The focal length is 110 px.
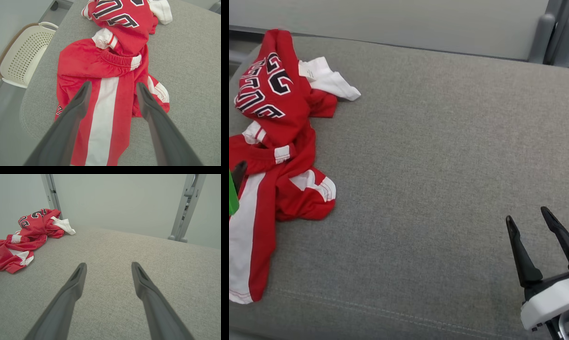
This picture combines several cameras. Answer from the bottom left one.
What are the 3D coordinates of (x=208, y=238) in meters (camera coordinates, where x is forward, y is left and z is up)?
(0.655, -0.556, 0.107)

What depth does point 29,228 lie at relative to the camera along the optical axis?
362 mm

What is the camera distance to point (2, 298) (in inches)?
9.12

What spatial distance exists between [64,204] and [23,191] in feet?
1.094

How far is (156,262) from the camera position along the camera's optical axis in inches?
11.47

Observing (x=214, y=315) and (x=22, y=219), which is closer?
(x=214, y=315)

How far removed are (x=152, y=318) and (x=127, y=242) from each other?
335 millimetres

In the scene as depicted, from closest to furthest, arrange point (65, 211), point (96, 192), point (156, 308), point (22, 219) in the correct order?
point (156, 308)
point (22, 219)
point (96, 192)
point (65, 211)

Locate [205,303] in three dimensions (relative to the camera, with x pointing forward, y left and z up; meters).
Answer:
(0.199, -0.166, -0.080)

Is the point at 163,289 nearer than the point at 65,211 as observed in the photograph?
Yes

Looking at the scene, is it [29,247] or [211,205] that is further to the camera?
[211,205]

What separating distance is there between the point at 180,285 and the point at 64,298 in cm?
23.5

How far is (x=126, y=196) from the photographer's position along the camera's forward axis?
2.432 feet

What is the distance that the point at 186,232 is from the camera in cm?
69.8

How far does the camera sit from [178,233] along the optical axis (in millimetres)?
719

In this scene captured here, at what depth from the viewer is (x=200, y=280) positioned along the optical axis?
24.1 centimetres

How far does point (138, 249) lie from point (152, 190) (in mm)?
510

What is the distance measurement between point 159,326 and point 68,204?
3.671 feet

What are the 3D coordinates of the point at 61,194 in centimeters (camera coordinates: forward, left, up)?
(95.4, 42.4, 54.3)

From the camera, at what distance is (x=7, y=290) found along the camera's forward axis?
0.799 ft

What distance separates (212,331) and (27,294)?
13.20 inches

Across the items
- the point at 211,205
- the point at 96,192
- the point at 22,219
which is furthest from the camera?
the point at 96,192

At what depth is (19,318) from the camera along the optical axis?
0.198 meters
